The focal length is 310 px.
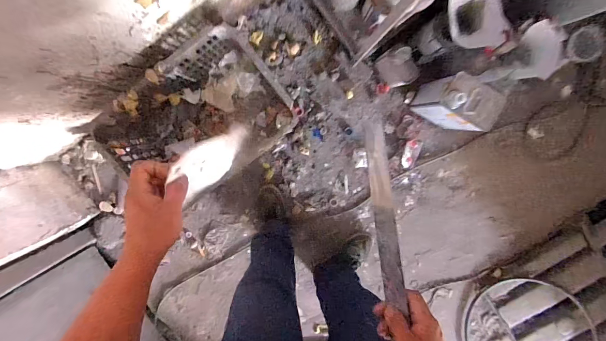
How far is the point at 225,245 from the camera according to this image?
117.7 cm

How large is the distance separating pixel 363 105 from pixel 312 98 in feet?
0.613

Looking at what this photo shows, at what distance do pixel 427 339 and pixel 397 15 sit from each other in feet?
1.699

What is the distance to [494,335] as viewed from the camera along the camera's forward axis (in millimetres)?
1273

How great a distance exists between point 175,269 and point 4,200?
56.7 cm

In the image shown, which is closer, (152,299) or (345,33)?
(345,33)

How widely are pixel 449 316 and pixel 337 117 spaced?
0.915m

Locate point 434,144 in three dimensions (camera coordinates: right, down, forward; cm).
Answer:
(48.6, -9.5, 115.3)

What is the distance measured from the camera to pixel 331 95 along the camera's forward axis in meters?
1.113

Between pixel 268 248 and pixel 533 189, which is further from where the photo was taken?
pixel 533 189

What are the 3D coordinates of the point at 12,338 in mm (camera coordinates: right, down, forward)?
(-704, 406, 752)

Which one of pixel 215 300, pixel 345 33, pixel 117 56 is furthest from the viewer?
pixel 215 300

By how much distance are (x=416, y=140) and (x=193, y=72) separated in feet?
2.628

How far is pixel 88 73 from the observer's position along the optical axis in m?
0.749

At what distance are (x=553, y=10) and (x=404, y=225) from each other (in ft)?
2.921

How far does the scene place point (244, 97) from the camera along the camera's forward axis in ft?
3.468

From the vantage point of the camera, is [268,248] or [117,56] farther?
[268,248]

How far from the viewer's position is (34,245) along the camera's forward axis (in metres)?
0.864

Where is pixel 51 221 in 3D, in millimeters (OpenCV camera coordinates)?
(-758, 154, 937)

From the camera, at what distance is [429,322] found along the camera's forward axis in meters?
0.416

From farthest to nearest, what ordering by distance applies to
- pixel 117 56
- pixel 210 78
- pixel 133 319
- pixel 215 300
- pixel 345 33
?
pixel 215 300, pixel 210 78, pixel 345 33, pixel 117 56, pixel 133 319

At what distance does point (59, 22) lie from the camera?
55.6cm

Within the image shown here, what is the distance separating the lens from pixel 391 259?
0.438 meters
